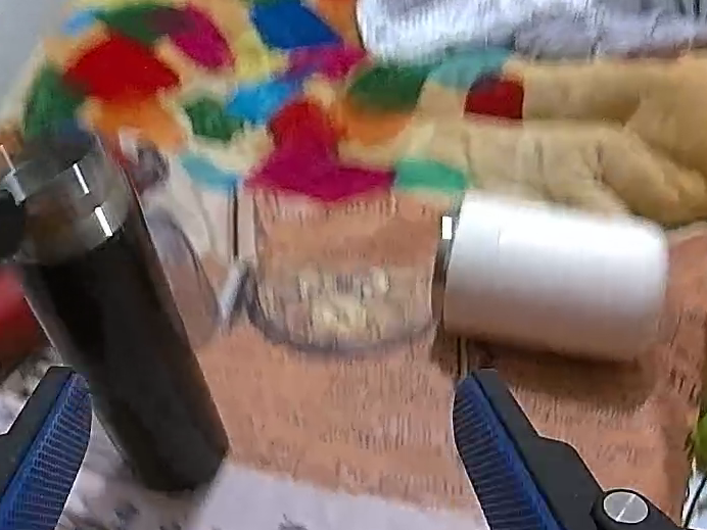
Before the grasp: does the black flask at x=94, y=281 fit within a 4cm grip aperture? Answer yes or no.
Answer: no
